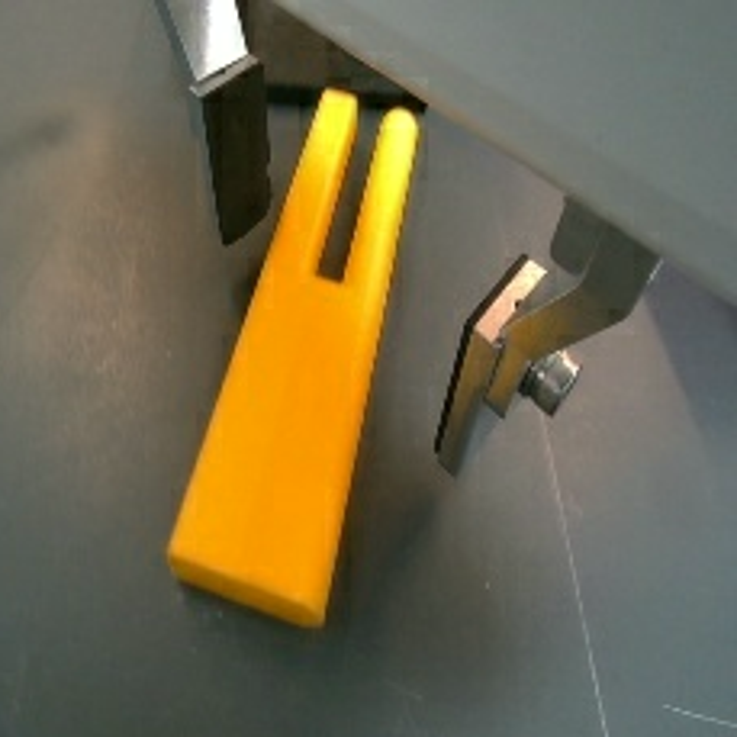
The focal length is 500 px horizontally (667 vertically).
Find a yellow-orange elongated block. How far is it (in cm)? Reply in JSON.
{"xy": [262, 510], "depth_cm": 12.5}
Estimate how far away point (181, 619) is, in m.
0.128
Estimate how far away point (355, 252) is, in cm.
16.4
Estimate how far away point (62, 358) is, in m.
0.158
